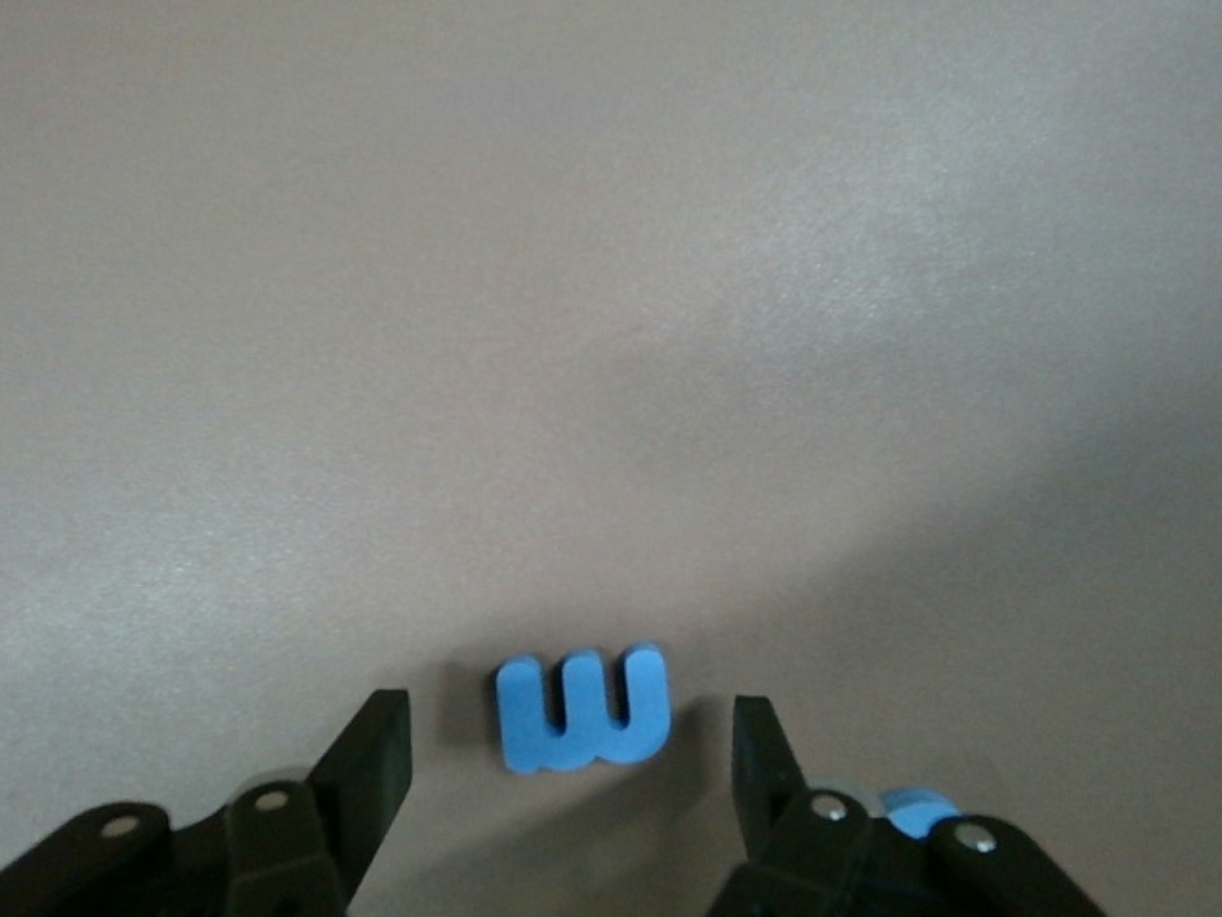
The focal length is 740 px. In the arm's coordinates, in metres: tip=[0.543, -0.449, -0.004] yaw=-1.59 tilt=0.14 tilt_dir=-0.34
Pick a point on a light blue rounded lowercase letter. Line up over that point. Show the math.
Light blue rounded lowercase letter: pixel (583, 713)
Spot straight below the gripper: (570, 746)
Gap right in the image ≈ 0.003 m
Gap up in the image ≈ 0.008 m
Image right, in the arm's axes = (cos(yaw), sin(yaw)) = (cos(-1.59), sin(-1.59)) = (-0.019, -1.000)
Image up, in the arm's axes = (-sin(yaw), cos(yaw)) = (1.000, -0.019)
Move = gap right · image right + gap up · image up = 0.003 · (-0.019, -1.000) + 0.008 · (1.000, -0.019) = (0.008, -0.003) m
Goal = tip + move = (0.543, -0.449) + (0.008, -0.003) = (0.551, -0.452) m
Distance to move = √(0.008² + (-0.003)²) = 0.009 m
Lined up before moving (within 0.02 m)? 0.009 < 0.02, so yes
